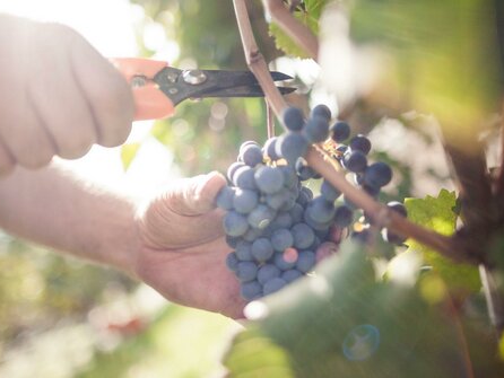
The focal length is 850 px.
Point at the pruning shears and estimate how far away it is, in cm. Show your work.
Position in the image: (183, 85)
Endpoints: (129, 82), (294, 89)
Apparent size = √((294 - 129)² + (89 - 82)²) = 165 px
True size ≈ 12.0 cm
Distance from the camera = focal length · true size / apparent size = 850 · 12.0 / 165 = 61.8 cm
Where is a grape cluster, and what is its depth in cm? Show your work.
Position in the image: (288, 204)
Endpoints: (241, 292), (345, 123)
Apparent size = √((345 - 241)² + (292 - 123)²) = 198 px
True size ≈ 12.8 cm
Distance from the camera = focal length · true size / apparent size = 850 · 12.8 / 198 = 54.9 cm
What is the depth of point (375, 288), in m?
0.43
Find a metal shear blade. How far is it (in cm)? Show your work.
Position in the image: (213, 84)
Endpoints: (154, 80), (295, 88)
Apparent size = √((295 - 154)² + (88 - 80)²) = 141 px
True size ≈ 10.3 cm
Distance from the camera = focal length · true size / apparent size = 850 · 10.3 / 141 = 62.1 cm
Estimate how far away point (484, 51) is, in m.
0.40
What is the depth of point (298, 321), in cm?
42.1
